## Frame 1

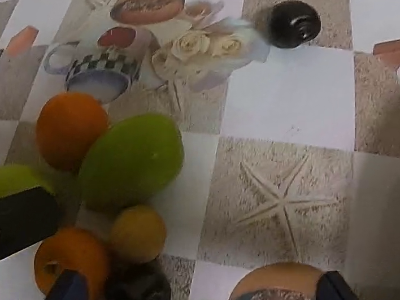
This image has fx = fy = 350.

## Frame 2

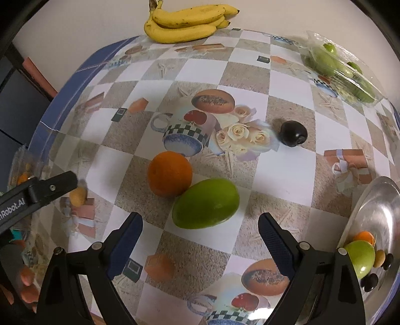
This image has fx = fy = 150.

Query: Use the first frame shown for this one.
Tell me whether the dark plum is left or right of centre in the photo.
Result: left
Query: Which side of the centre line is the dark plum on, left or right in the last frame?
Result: right
